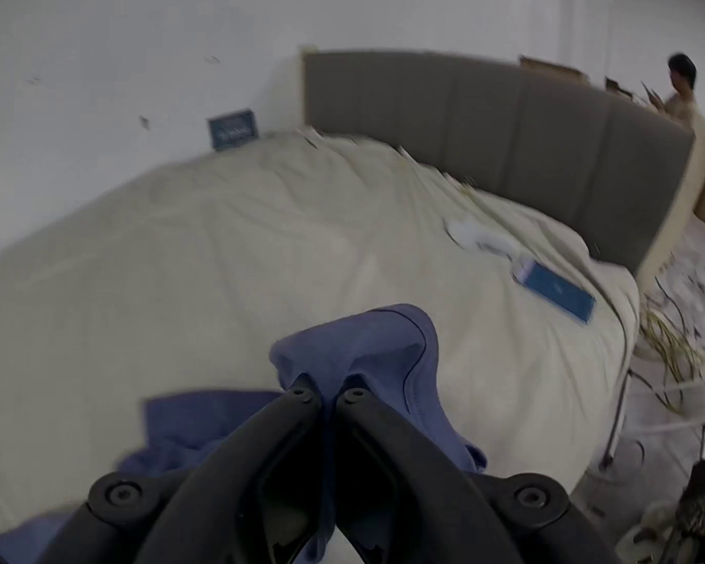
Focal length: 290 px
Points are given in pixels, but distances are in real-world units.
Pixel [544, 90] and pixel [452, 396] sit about five hundred twelve millimetres from each other.
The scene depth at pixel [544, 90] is three hundred sixty-seven millimetres.
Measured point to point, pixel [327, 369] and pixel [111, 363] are three hundred seventy millimetres apart.
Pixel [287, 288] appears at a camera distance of four hundred ten millimetres.
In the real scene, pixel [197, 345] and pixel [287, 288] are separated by one hundred forty-nine millimetres, point to point.
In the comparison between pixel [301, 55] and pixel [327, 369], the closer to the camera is pixel [327, 369].
